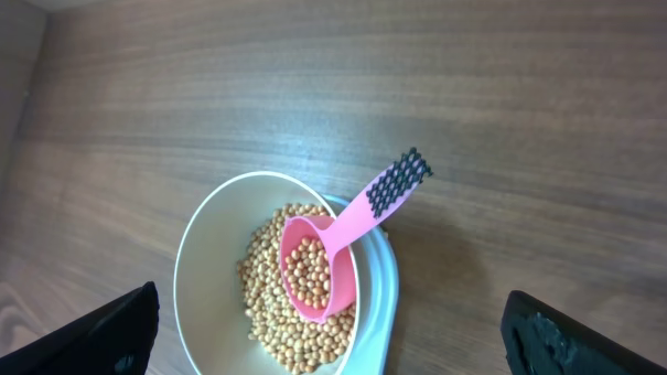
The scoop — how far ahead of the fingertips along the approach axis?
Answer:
Counting only the direction the gripper points, the scoop is ahead of the jaw tips by 3.6 in.
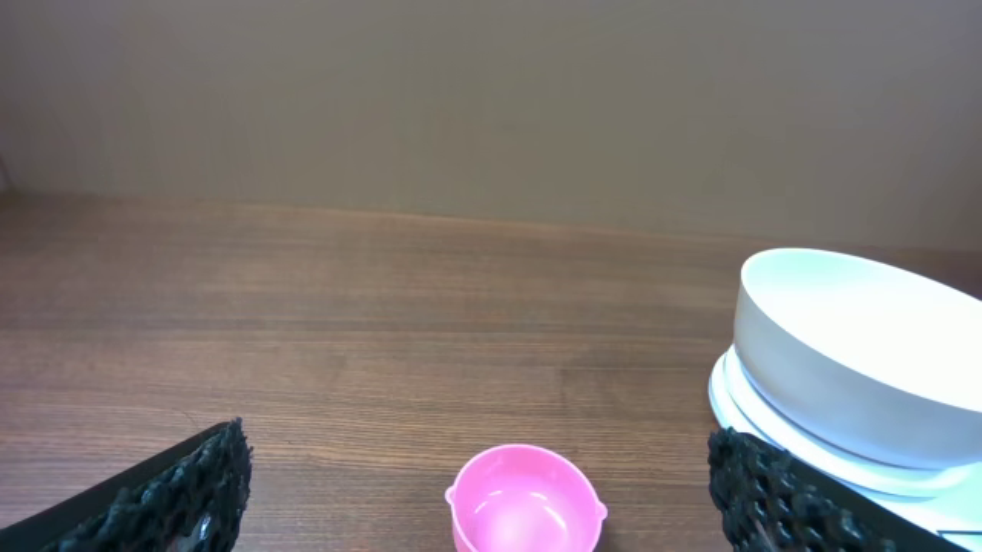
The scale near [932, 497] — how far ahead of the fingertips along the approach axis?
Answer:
Counting only the direction the gripper points, the scale is ahead of the jaw tips by 4.8 in.
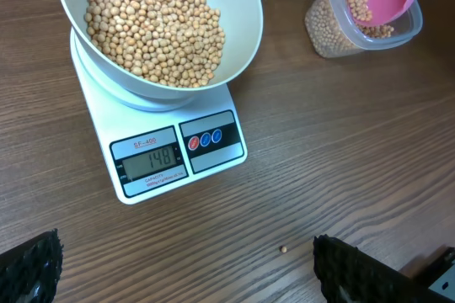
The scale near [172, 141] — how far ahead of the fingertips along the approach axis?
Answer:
Counting only the direction the gripper points, the scale is ahead of the jaw tips by 7.3 in.
